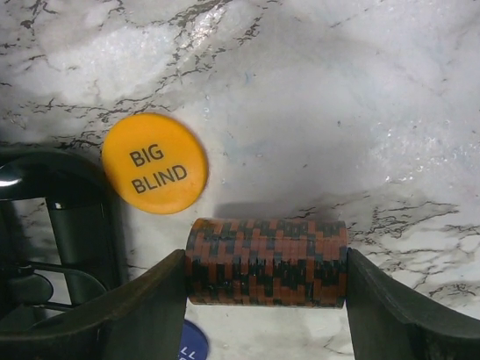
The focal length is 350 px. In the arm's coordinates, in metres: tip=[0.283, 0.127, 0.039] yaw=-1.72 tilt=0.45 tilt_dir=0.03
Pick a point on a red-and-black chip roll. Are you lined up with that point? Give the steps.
Red-and-black chip roll: at (267, 262)
Spot straight below the gripper: (270, 258)
Offset right in the image ≈ 0.000 m
Offset up in the image ≈ 0.006 m
Image right, in the arm's axes = (cos(yaw), sin(yaw)) = (cos(-1.72), sin(-1.72)) = (-0.149, -0.989)
Image up, in the arm's axes = (-sin(yaw), cos(yaw)) = (0.989, -0.149)
Move = offset right * image right + offset up * image up = 0.000 * (-0.149, -0.989) + 0.006 * (0.989, -0.149) = (0.006, -0.001) m
Target = tip + move = (0.283, 0.127) + (0.006, -0.001) = (0.289, 0.126) m
Distance to move = sqrt(0.006^2 + (-0.001)^2) = 0.006 m
Lined up (within 0.02 m)? 0.006 < 0.02, so yes
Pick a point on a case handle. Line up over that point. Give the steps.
Case handle: at (75, 230)
Spot straight below the gripper: (270, 258)
Offset right in the image ≈ -0.091 m
Offset up in the image ≈ 0.009 m
Image right, in the arm's axes = (cos(yaw), sin(yaw)) = (cos(-1.72), sin(-1.72)) = (-0.149, -0.989)
Image up, in the arm's axes = (-sin(yaw), cos(yaw)) = (0.989, -0.149)
Move = offset right * image right + offset up * image up = -0.091 * (-0.149, -0.989) + 0.009 * (0.989, -0.149) = (0.022, 0.089) m
Target = tip + move = (0.283, 0.127) + (0.022, 0.089) = (0.305, 0.216) m
Distance to move = sqrt(0.022^2 + 0.089^2) = 0.092 m
Already lined up (within 0.02 m)? 0.092 >= 0.02, so no
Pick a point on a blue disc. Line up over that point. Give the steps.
Blue disc: at (195, 348)
Spot straight below the gripper: (270, 258)
Offset right in the image ≈ -0.054 m
Offset up in the image ≈ -0.085 m
Image right, in the arm's axes = (cos(yaw), sin(yaw)) = (cos(-1.72), sin(-1.72)) = (-0.149, -0.989)
Image up, in the arm's axes = (-sin(yaw), cos(yaw)) = (0.989, -0.149)
Move = offset right * image right + offset up * image up = -0.054 * (-0.149, -0.989) + (-0.085) * (0.989, -0.149) = (-0.076, 0.066) m
Target = tip + move = (0.283, 0.127) + (-0.076, 0.066) = (0.207, 0.193) m
Distance to move = sqrt((-0.076)^2 + 0.066^2) = 0.101 m
Already lined up (within 0.02 m)? 0.101 >= 0.02, so no
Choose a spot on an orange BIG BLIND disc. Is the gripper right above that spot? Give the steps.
Orange BIG BLIND disc: at (154, 162)
Spot straight below the gripper: (270, 258)
Offset right in the image ≈ -0.055 m
Offset up in the image ≈ 0.036 m
Image right, in the arm's axes = (cos(yaw), sin(yaw)) = (cos(-1.72), sin(-1.72)) = (-0.149, -0.989)
Image up, in the arm's axes = (-sin(yaw), cos(yaw)) = (0.989, -0.149)
Move = offset right * image right + offset up * image up = -0.055 * (-0.149, -0.989) + 0.036 * (0.989, -0.149) = (0.044, 0.049) m
Target = tip + move = (0.283, 0.127) + (0.044, 0.049) = (0.327, 0.176) m
Distance to move = sqrt(0.044^2 + 0.049^2) = 0.066 m
Lined up (within 0.02 m)? 0.066 >= 0.02, so no
